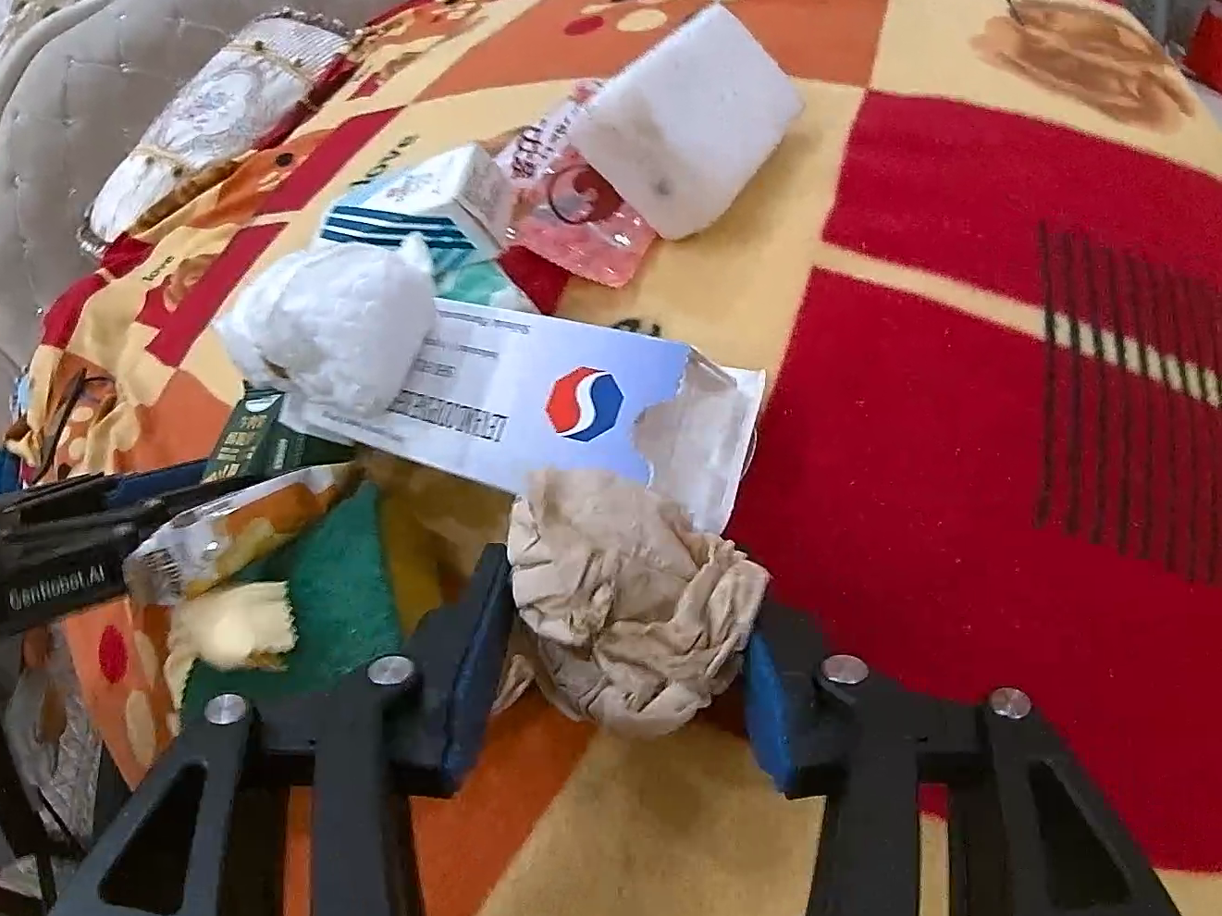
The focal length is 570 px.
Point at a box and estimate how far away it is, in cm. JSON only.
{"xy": [505, 396], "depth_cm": 13.8}
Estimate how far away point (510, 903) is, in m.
0.094
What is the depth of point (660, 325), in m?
0.175
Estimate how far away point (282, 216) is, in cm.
35.4
